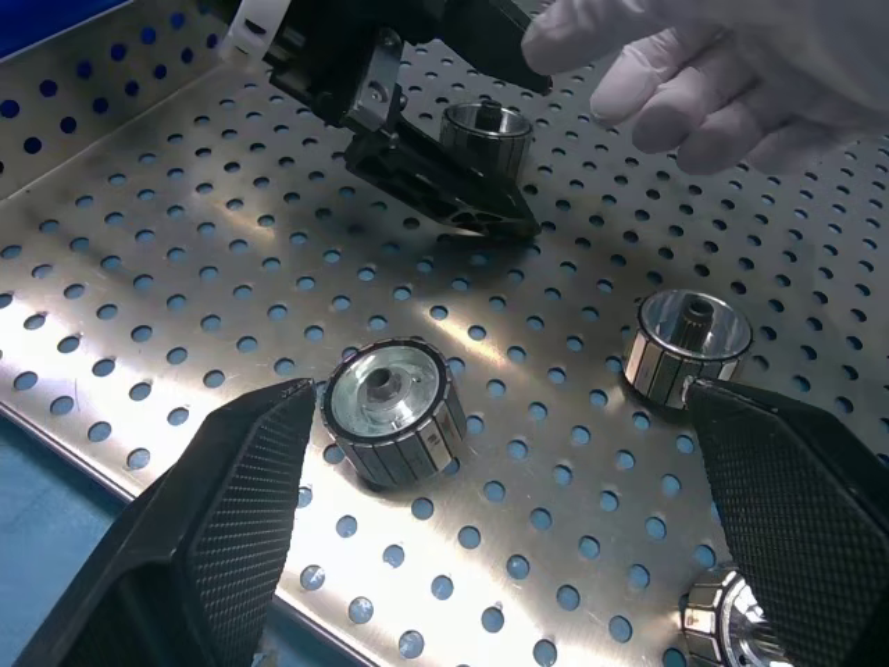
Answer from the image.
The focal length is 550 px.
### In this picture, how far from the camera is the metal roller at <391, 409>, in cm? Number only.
16.9

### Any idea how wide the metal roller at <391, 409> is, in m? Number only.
0.040

